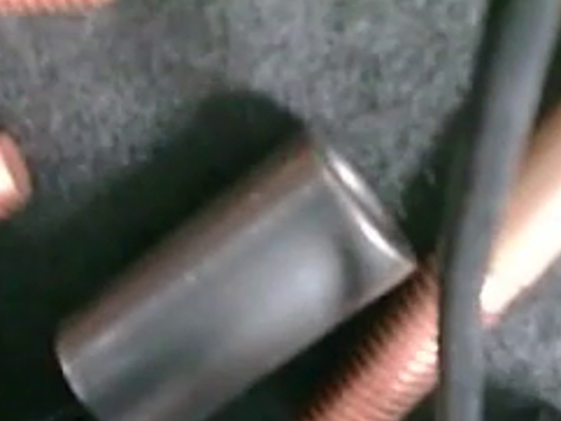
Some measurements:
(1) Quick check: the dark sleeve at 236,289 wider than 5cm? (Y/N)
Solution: N.
